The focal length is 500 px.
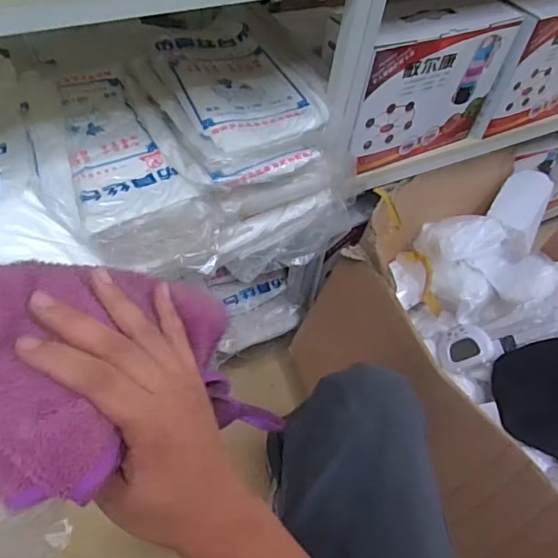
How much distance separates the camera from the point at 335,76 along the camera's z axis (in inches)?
29.04

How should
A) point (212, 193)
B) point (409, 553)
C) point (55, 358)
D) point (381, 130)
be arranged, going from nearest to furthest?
point (55, 358) → point (409, 553) → point (212, 193) → point (381, 130)

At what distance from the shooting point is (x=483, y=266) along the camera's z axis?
116.8 cm

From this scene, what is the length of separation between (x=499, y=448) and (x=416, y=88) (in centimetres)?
56.3

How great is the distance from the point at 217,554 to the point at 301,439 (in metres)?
0.305

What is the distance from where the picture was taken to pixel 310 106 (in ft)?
2.564

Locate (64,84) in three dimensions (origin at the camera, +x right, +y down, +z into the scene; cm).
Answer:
(-34.1, -30.9, 77.2)

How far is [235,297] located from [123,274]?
28.70 inches

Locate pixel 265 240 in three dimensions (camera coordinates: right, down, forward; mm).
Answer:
(-23, -63, 816)

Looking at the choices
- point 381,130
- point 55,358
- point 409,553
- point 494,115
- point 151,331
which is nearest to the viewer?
point 55,358

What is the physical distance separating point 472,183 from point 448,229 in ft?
0.396

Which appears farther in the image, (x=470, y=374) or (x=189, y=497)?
(x=470, y=374)

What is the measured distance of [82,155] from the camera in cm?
70.5

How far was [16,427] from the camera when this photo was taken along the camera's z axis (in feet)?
0.755

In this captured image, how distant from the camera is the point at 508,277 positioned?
44.73 inches

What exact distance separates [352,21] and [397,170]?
368mm

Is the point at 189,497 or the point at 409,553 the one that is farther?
the point at 409,553

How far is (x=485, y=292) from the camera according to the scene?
1.125 m

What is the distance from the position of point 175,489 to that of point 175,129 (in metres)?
0.611

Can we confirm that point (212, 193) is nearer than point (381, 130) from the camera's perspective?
Yes

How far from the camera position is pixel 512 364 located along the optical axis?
1.052 m

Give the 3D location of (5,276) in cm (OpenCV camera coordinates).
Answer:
(-15.3, -0.2, 27.6)

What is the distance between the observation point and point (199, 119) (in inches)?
29.37
